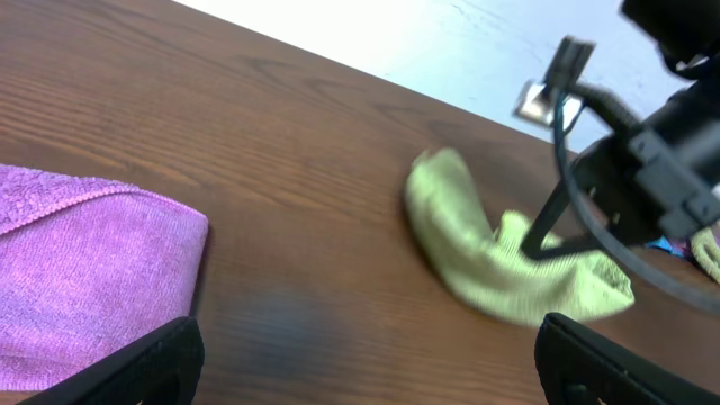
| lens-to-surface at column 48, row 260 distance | 211 mm. |
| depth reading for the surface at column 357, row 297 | 321 mm. |
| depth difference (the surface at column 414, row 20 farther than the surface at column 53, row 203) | 401 mm. |
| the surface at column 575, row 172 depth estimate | 235 mm. |
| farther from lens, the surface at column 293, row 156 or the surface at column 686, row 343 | The surface at column 686, row 343. |
